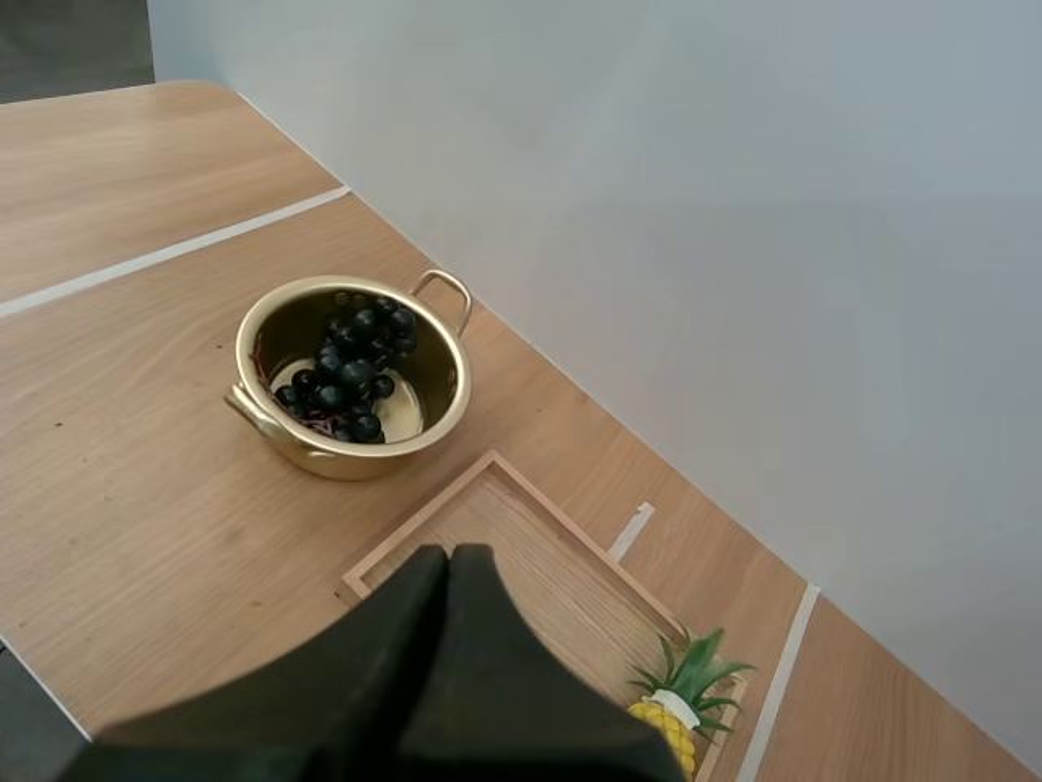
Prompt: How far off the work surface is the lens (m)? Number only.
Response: 0.420

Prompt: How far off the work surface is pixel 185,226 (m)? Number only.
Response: 0.000

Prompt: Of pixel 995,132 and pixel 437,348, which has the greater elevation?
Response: pixel 995,132

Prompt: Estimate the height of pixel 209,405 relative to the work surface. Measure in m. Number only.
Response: 0.000

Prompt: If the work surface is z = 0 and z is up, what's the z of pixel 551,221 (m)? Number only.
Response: 0.125

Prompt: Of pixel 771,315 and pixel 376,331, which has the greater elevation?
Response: pixel 771,315

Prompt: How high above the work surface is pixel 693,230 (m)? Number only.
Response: 0.199

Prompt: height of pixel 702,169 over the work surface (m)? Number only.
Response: 0.239

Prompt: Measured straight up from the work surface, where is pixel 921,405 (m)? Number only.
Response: 0.200

